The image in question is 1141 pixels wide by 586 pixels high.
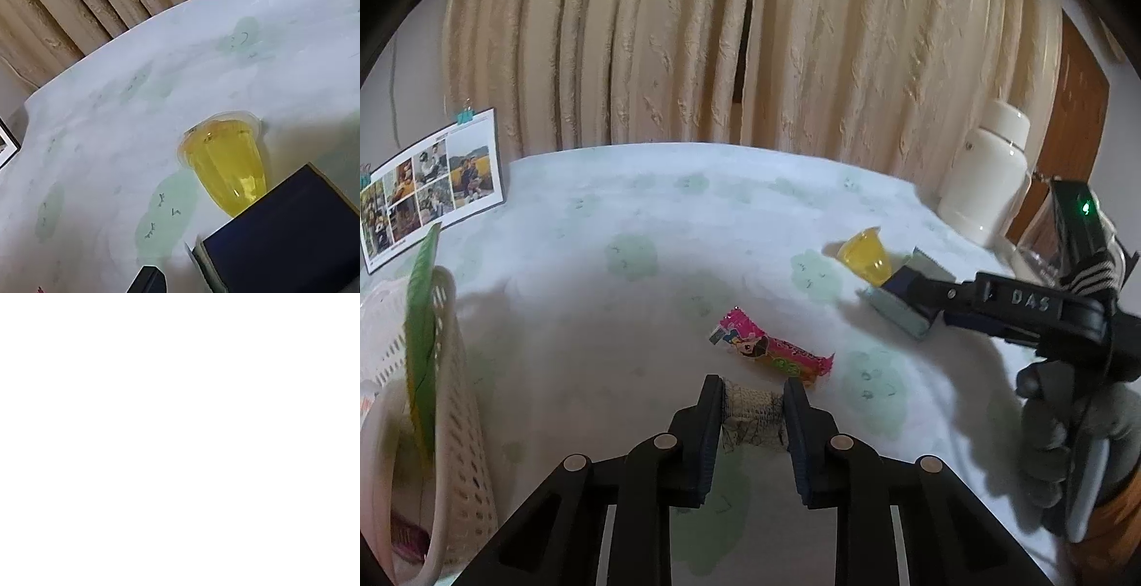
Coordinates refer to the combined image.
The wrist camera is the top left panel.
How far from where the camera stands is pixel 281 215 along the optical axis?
132mm

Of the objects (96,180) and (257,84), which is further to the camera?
(96,180)

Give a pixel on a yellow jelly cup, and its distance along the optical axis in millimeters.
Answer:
(226, 159), 164 millimeters

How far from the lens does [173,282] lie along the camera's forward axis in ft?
0.540

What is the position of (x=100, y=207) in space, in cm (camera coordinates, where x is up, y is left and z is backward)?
(-4.3, 6.1, -25.3)

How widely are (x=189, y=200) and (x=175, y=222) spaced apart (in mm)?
15

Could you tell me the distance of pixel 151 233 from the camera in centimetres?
20.0

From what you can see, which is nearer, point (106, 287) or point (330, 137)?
point (330, 137)

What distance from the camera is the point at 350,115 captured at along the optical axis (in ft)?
0.547

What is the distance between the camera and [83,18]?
943 mm

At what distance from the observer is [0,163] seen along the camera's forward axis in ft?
1.727

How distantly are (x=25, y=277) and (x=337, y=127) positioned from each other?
0.863 ft

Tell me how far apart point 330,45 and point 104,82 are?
30.7 cm

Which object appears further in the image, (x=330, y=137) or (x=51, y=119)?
(x=51, y=119)

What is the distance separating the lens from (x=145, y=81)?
1.174 feet

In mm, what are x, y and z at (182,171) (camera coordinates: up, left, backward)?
(-16, -2, -220)

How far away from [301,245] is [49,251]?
216mm

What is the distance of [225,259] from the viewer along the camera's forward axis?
5.30 inches
